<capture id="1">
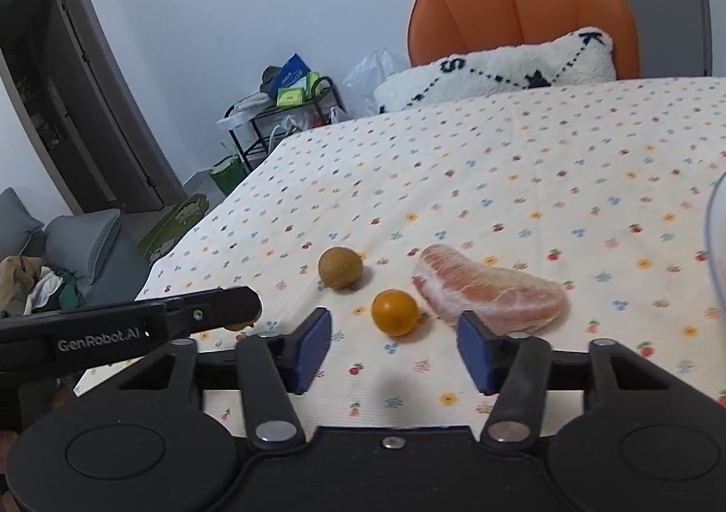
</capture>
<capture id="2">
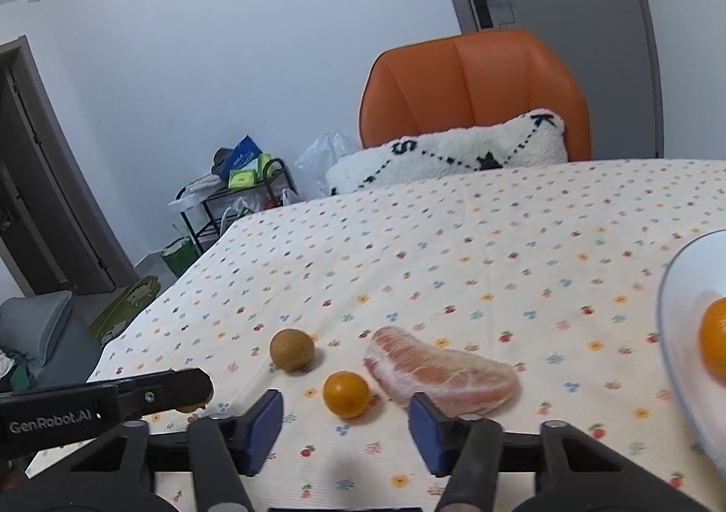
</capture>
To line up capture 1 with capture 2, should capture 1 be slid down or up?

Down

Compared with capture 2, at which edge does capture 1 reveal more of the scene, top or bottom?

Bottom

